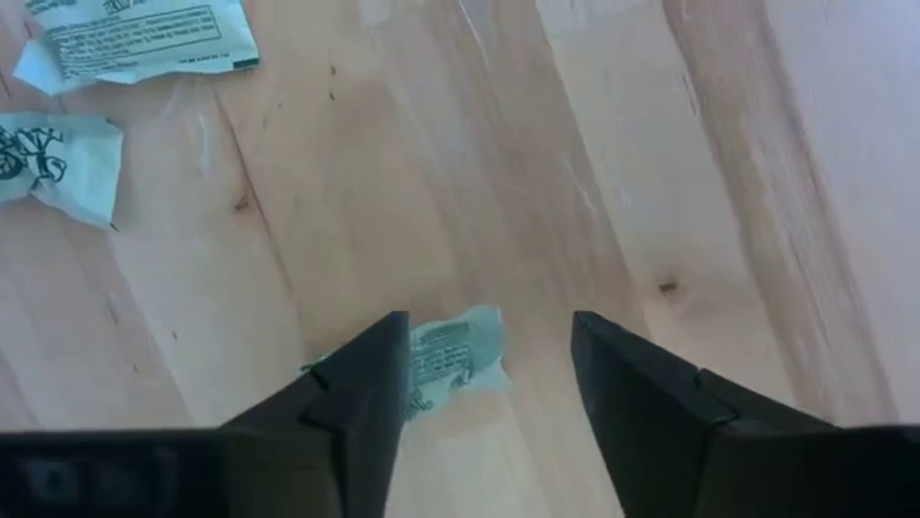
Does the pale Stevia packet located at 59,148 appear on the left or right relative to the tool tip? Answer: left
How far does the TCP still need to travel forward to reach the level of the pale Stevia packet located at 59,148? Report lengths in cm. Answer: 2.7
How far is the pale Stevia packet located at 59,148 displaced vertically from the end effector's aim, in the end effector frame? Report lengths in cm. Use signs: + is down. Answer: -3.9
